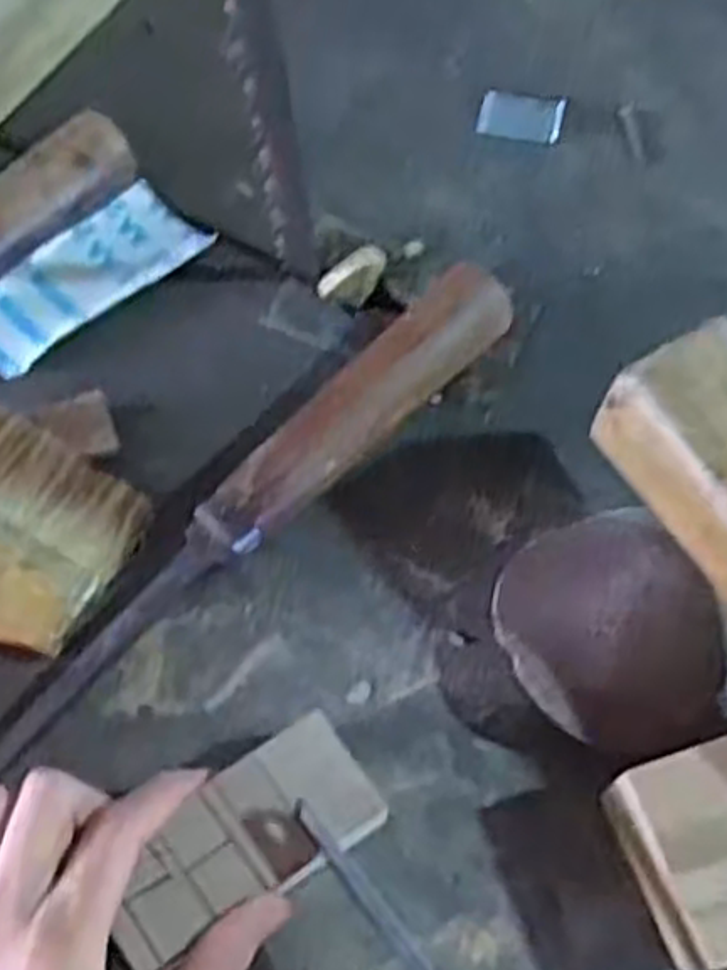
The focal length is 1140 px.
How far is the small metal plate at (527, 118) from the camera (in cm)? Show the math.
Edges: (479, 110), (563, 122)
Physical size ~ 3.8 cm
Apparent size = sqrt((563 - 479)**2 + (122 - 110)**2) = 85 px
Distance = focal length * physical size / apparent size = 1140 * 3.8 / 85 = 51.0 cm
